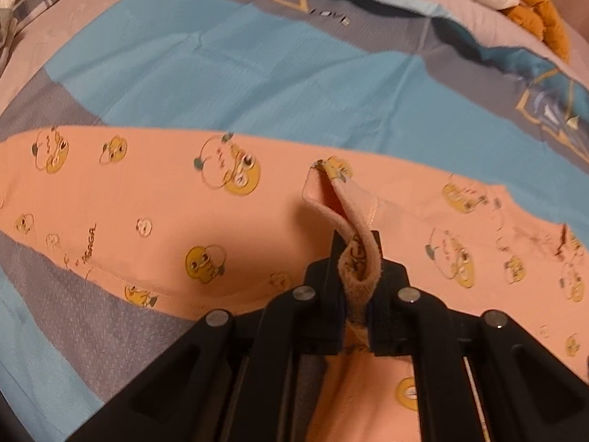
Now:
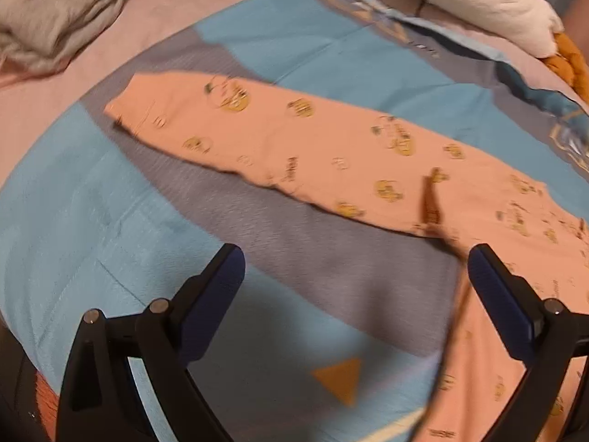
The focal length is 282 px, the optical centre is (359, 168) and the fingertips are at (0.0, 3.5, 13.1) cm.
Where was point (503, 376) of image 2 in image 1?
out of view
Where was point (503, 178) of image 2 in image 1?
[431, 195]
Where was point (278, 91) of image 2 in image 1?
[98, 131]
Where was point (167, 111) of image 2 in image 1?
[5, 187]
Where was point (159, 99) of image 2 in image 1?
[1, 174]
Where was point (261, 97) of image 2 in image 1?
[79, 144]
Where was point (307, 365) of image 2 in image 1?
out of view
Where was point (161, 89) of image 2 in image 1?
[3, 160]
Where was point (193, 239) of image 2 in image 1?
[30, 330]
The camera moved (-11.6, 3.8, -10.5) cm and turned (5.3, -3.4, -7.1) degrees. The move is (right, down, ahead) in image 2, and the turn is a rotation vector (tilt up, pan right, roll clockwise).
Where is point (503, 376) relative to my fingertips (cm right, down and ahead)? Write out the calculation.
Same point in image 1: out of view, so can't triangulate
Estimated depth ~ 16.5 cm
Right of the camera ~ 12.1 cm
Down from the camera ~ 17.4 cm
Offset = (right, down, depth) - fingertips = (12.1, 17.4, 16.5) - (0.0, 3.5, 13.1) = (12.1, 13.9, 3.4) cm
Between the fingers? no
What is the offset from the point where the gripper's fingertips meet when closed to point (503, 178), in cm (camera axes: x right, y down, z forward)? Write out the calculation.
Same point in image 1: (431, 195)
Lens distortion: too large to triangulate
Estimated depth ~ 32.7 cm
Right of the camera ~ 18.4 cm
Down from the camera ~ 1.2 cm
Offset = (right, down, depth) - fingertips = (18.4, 1.2, 32.7) - (0.0, 3.5, 13.1) = (18.4, -2.3, 19.6) cm
Between the fingers? no
